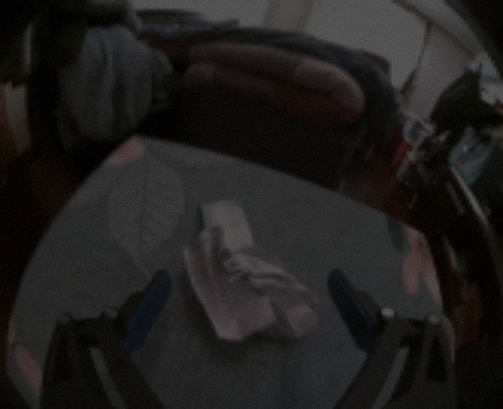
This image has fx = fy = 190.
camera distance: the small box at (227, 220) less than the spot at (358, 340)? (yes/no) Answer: No.
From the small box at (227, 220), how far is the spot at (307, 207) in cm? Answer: 10.7 centimetres.
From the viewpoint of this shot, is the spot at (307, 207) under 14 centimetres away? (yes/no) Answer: No.
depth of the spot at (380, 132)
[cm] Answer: 35.8 centimetres.
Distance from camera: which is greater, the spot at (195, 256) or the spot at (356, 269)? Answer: The spot at (356, 269).
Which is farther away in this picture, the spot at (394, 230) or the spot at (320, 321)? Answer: The spot at (394, 230).
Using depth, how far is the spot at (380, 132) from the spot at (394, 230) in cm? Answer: 27.3 centimetres.
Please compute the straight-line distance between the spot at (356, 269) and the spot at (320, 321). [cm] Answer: 7.9 centimetres.
